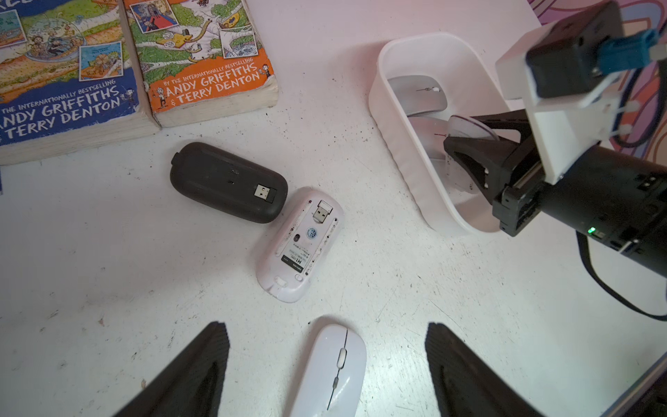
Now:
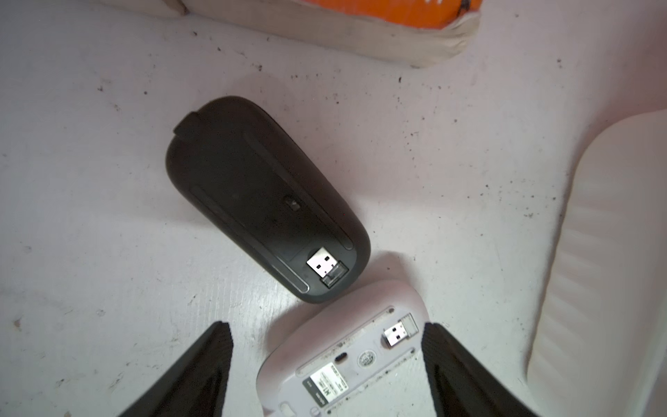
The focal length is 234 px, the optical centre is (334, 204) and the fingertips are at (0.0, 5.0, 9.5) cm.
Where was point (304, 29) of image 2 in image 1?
[214, 111]
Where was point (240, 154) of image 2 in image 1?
[203, 160]
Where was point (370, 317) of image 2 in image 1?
[301, 209]
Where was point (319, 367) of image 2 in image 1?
[286, 246]
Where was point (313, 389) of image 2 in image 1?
[290, 262]
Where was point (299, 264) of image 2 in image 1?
[250, 198]
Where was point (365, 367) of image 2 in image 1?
[313, 238]
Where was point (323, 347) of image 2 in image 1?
[283, 235]
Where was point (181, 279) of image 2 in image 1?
[194, 250]
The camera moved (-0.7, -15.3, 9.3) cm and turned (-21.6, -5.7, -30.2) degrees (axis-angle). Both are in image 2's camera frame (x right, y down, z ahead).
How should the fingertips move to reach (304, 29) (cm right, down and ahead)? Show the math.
Match in image 1: (214, 111)
Lens distortion: small
With the camera's turn undone = (214, 111) rotated by (21.6, 5.7, 30.2) degrees = (314, -68)
Shift in y = -68 − 29 = -97 px
Pixels from centre = -68 − 204 = -272 px
Depth = (focal length × move down − pixels from centre × move ahead) ÷ shift = (234 × (-15.3) − (-272) × 9.3) ÷ (-97) = (-3580.2 − (-2529.6)) ÷ (-97) = -1050.6 ÷ (-97) = 10.8 cm
Right of the camera ≈ -1.4 cm
Down from the camera ≈ -7.6 cm
Offset = (right, down, depth) − fingertips = (-1.4, -7.6, 10.8) − (0.0, 5.0, 9.5) = (-1.4, -12.6, 1.3) cm
Between the fingers? no
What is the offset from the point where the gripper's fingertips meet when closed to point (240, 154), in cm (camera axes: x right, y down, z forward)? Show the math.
Match in image 1: (203, 160)
Lens distortion: small
With the camera's turn undone = (203, 160) rotated by (21.6, 5.7, 30.2) degrees = (278, -4)
Shift in y = -4 − 154 = -158 px
Pixels from centre = -4 − 204 = -208 px
Depth = (focal length × move down − pixels from centre × move ahead) ÷ shift = (234 × (-15.3) − (-208) × 9.3) ÷ (-158) = (-3580.2 − (-1934.4)) ÷ (-158) = -1645.8 ÷ (-158) = 10.4 cm
Right of the camera = (x − centre x) × depth ÷ focal length = (240 − 334) × 10.4 ÷ 234 = -4.2 cm
Down from the camera = (y − centre y) × depth ÷ focal length = (154 − 204) × 10.4 ÷ 234 = -2.2 cm
Offset = (right, down, depth) − fingertips = (-4.2, -2.2, 10.4) − (0.0, 5.0, 9.5) = (-4.2, -7.2, 0.9) cm
Between the fingers? no
